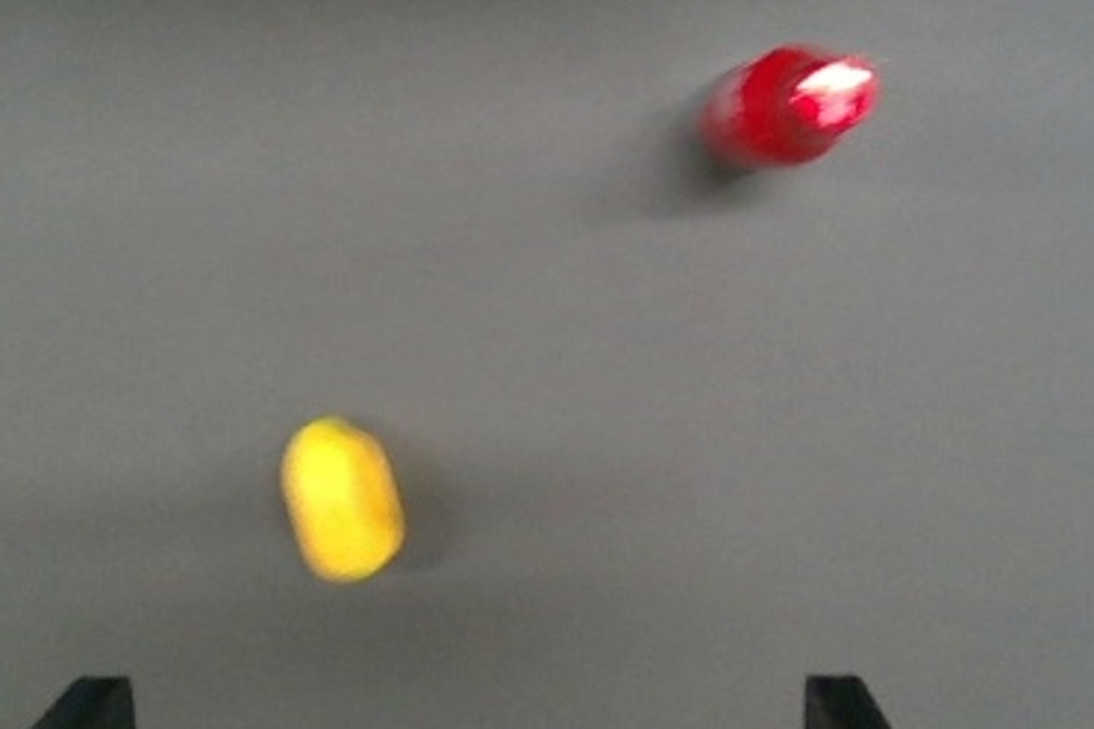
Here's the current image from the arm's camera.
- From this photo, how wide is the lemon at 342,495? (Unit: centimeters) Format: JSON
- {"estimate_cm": 5.7}
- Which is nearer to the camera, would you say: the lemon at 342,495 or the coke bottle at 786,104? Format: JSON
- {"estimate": "coke bottle"}
